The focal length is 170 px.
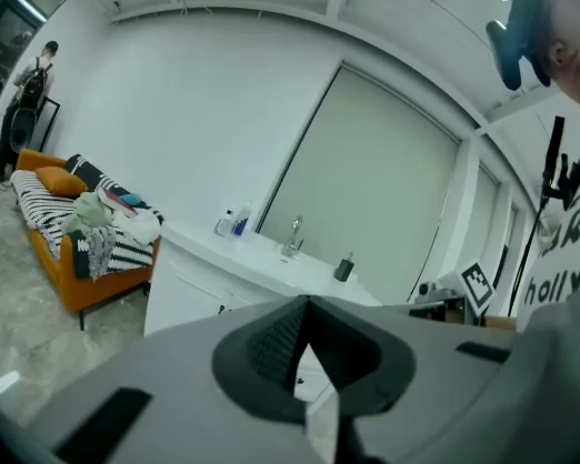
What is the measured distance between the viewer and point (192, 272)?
0.62 metres

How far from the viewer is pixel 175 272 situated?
0.62m

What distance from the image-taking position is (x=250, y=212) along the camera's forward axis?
38.60 inches

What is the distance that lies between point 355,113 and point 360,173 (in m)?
0.55

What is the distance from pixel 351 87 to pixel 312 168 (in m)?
0.91

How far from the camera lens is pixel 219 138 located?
39.98 inches

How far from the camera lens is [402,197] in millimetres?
1238

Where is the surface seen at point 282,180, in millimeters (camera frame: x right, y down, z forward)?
(-59, -391, 1230)

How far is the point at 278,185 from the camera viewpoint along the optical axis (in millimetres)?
1234

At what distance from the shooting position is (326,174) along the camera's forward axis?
1220 mm

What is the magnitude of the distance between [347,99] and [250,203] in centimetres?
124.0

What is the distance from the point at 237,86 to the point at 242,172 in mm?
720

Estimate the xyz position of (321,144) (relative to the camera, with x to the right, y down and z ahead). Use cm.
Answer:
(24.1, -69.0, 119.3)

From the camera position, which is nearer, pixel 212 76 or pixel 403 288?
pixel 212 76

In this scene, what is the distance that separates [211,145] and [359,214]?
47.81 inches

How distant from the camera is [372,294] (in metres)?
1.35

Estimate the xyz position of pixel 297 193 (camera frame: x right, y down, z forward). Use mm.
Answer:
(52, -290, 1239)

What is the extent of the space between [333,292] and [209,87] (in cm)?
166.2

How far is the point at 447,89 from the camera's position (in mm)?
802
